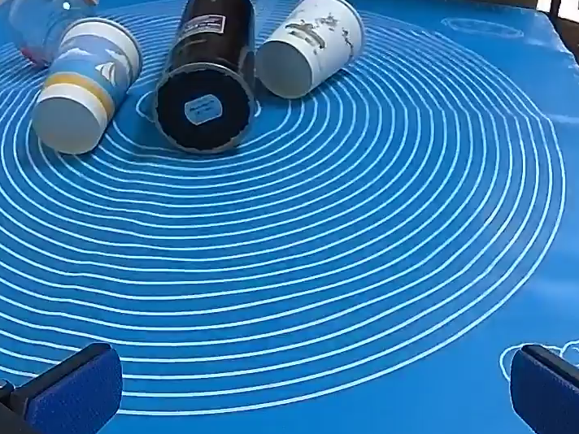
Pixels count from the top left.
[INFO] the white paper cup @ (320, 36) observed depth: 454 millimetres.
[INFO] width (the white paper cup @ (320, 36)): 56 millimetres.
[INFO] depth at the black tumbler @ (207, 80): 374 millimetres.
